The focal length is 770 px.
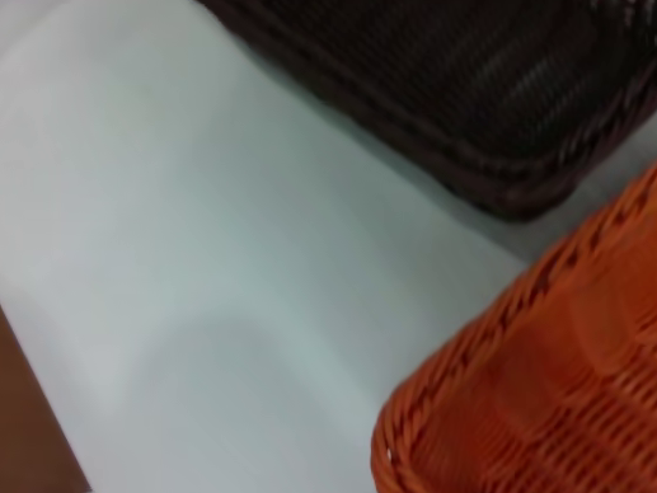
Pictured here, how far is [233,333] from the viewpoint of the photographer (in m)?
0.39

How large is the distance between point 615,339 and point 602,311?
0.03 m

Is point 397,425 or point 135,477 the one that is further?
point 135,477

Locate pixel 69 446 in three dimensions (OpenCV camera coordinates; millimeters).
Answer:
(-122, 94, 370)

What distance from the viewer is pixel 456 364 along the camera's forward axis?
278 mm

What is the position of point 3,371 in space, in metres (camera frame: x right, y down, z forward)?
(-0.160, 0.062, 0.390)

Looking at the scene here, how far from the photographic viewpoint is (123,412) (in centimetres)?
37.7

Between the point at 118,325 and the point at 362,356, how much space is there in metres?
0.13

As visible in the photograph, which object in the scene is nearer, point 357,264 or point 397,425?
point 397,425

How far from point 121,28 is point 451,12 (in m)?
0.21

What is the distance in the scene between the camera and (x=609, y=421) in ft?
1.09

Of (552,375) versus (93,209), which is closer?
(552,375)

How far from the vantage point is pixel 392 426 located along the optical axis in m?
0.26

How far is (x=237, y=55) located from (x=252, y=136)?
0.06 meters

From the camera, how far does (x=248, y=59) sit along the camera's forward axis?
0.47m

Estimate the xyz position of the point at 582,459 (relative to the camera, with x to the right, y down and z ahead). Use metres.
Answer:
(0.108, 0.090, 0.325)

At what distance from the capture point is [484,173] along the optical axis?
0.31m

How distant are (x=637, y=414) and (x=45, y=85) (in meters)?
0.38

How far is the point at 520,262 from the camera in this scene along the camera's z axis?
386 millimetres

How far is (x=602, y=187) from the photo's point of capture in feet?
1.31

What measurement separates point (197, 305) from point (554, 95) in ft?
0.74
